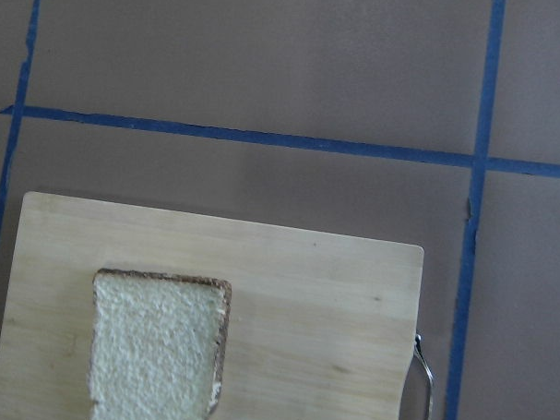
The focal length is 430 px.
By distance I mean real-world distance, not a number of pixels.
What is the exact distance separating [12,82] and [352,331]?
0.379m

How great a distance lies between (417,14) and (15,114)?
14.55 inches

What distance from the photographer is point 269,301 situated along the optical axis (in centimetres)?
34.0

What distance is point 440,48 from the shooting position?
1.152ft

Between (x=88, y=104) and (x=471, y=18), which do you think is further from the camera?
(x=88, y=104)

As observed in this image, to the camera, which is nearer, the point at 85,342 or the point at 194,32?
the point at 85,342

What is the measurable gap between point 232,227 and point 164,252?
0.061 m

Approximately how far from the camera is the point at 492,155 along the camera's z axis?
33.9cm

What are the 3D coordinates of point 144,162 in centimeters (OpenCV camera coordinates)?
(-11.9, -4.2, 37.4)

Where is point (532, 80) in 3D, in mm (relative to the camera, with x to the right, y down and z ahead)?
(202, -103, 340)

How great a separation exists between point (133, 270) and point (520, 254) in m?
0.310

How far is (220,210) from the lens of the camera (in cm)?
36.1

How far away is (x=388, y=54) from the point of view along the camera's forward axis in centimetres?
35.6

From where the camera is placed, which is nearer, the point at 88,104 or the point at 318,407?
the point at 318,407

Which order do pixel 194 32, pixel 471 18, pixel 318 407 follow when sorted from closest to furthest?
pixel 318 407 < pixel 471 18 < pixel 194 32

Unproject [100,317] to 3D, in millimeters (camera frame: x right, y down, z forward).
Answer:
(-148, 88, 350)

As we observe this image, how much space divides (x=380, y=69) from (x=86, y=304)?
31.4cm

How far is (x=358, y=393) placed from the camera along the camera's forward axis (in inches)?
12.85

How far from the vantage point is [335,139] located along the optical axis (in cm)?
35.5

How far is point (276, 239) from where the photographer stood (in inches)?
13.57

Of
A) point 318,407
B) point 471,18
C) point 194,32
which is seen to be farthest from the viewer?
point 194,32

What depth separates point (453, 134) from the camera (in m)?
0.344

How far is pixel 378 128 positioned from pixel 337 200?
6.9 centimetres
